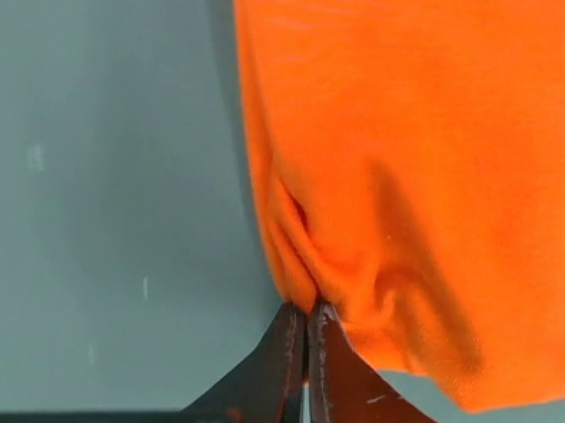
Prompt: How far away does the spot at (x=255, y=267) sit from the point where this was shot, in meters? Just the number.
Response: 0.146

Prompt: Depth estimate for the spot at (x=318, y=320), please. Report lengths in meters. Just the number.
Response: 0.128

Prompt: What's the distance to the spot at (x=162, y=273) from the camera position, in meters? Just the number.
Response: 0.143

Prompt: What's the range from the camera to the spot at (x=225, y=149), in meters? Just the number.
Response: 0.137

